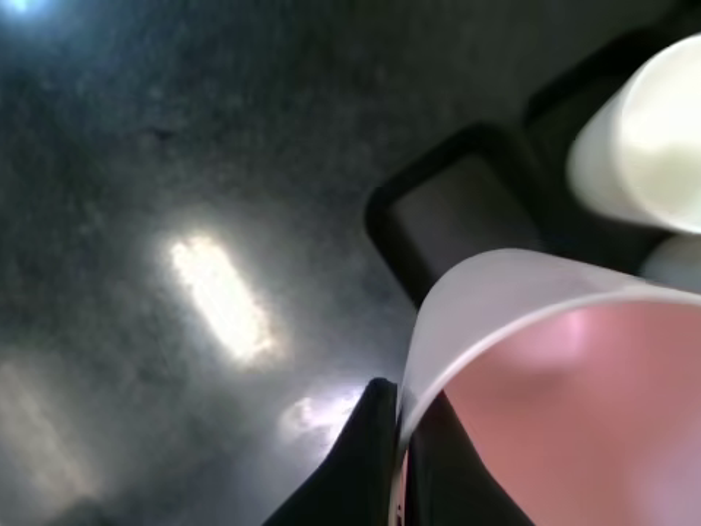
Between the surface at [633, 463] and the surface at [282, 75], the lens is nearest to the surface at [633, 463].
Between the surface at [38, 253] and the translucent pink cup located at [622, 417], the lens is nearest to the translucent pink cup located at [622, 417].
Seen from the camera, the surface at [368, 145] lies at a depth of 271 millimetres.
From the surface at [368, 145] to the translucent pink cup located at [622, 417] it is 192 millimetres.
The depth of the surface at [97, 371] is 285 millimetres.
